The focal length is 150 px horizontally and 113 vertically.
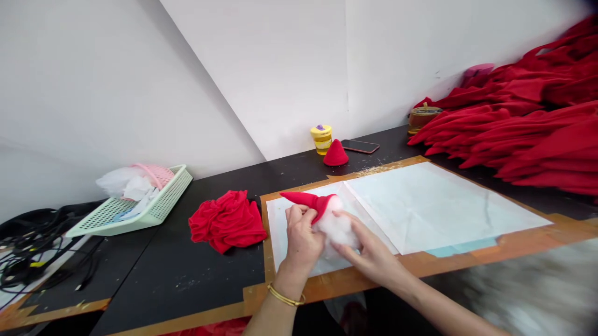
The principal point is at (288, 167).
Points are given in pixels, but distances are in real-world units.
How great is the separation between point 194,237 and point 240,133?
0.476 metres

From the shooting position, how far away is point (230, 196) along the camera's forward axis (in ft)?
1.240

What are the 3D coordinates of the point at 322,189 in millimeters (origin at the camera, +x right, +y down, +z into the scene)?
(107, 93, 464)

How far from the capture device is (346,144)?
2.395 feet

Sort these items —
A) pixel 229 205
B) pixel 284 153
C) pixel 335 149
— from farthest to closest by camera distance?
1. pixel 284 153
2. pixel 335 149
3. pixel 229 205

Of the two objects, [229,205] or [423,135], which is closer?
[229,205]

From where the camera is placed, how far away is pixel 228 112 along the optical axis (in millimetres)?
529

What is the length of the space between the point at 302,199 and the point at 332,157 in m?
0.273

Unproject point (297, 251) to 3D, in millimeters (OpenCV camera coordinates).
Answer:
(14, 180, 238)

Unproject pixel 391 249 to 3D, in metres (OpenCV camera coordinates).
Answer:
(0.202, 0.214, 0.289)

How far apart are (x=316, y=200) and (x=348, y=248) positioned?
11.4 centimetres

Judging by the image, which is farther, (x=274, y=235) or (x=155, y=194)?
(x=155, y=194)

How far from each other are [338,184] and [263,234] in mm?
287

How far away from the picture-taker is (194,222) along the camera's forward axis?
1.134ft

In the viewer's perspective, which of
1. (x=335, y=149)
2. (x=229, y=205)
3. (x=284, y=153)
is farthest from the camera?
(x=284, y=153)

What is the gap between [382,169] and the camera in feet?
1.586

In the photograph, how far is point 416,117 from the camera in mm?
545

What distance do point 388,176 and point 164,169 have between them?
33.43 inches

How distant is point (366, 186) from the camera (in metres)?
0.434

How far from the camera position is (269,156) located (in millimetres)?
705

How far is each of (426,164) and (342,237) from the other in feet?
1.419

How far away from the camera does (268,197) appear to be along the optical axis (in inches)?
19.68
